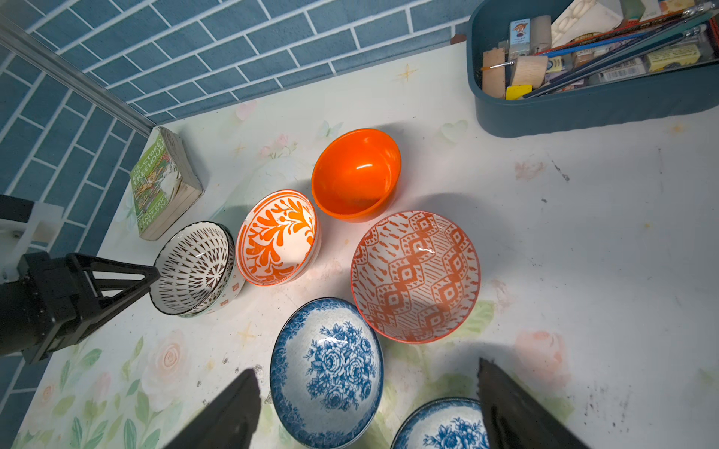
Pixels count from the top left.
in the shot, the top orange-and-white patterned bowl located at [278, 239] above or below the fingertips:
Above.
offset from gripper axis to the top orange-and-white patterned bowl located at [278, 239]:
Left by 4.6 inches; down by 2.9 inches.
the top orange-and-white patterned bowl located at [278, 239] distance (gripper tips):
11.0 inches.
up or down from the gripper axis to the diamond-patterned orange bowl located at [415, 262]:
Down.
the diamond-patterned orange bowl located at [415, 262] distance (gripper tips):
7.7 inches.
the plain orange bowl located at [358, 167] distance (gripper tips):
10.9 inches.
